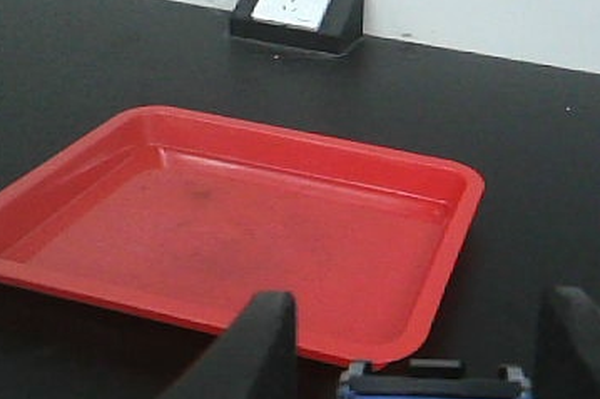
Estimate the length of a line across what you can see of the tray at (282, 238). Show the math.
Physical span ≈ 33.3 cm
Edge pixels: (12, 183), (448, 273)
Span in pixels = √((448 − 12)² + (273 − 183)²) = 445 px
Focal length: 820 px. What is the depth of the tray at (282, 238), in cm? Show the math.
Depth = focal length × physical span ÷ span in pixels = 820 × 33.3 ÷ 445 = 61.4 cm
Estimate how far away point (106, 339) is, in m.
0.524
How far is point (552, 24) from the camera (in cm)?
101.5
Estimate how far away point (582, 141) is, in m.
0.846
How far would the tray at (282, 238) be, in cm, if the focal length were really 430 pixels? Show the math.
Depth = focal length × physical span ÷ span in pixels = 430 × 33.3 ÷ 445 = 32.2 cm
